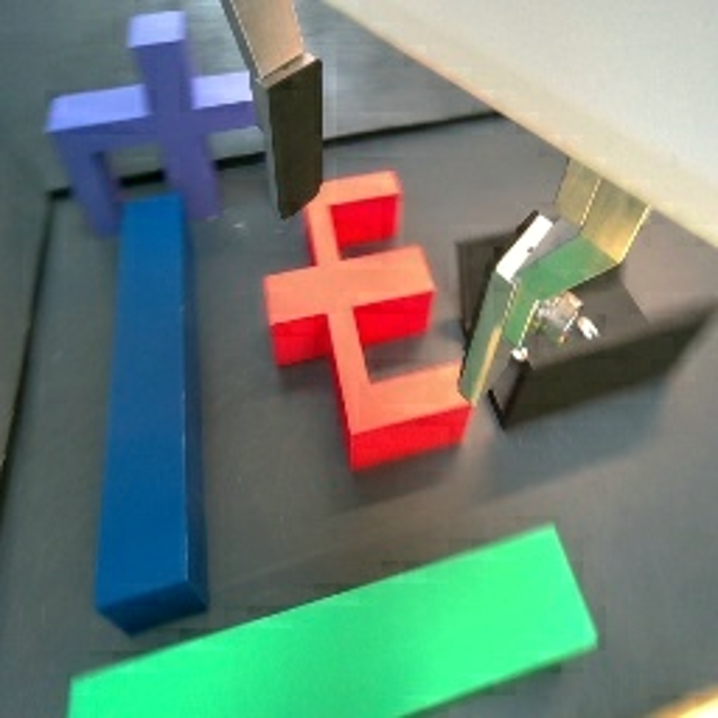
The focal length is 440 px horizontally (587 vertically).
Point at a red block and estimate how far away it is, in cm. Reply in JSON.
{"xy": [335, 307], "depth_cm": 25.7}
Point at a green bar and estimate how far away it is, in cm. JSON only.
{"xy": [450, 629], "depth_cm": 17.2}
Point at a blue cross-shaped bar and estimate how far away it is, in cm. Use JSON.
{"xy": [175, 110], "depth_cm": 28.4}
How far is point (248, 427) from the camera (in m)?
0.254
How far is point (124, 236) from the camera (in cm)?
27.4
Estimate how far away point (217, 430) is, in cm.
25.3
